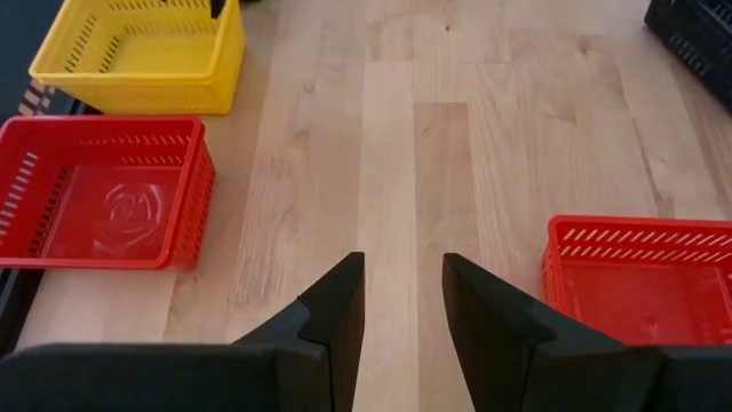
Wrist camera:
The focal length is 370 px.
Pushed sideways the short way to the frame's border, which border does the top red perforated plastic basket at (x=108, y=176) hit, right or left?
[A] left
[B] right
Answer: [A]
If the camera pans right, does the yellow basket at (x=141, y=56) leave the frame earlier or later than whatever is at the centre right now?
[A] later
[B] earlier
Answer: [B]
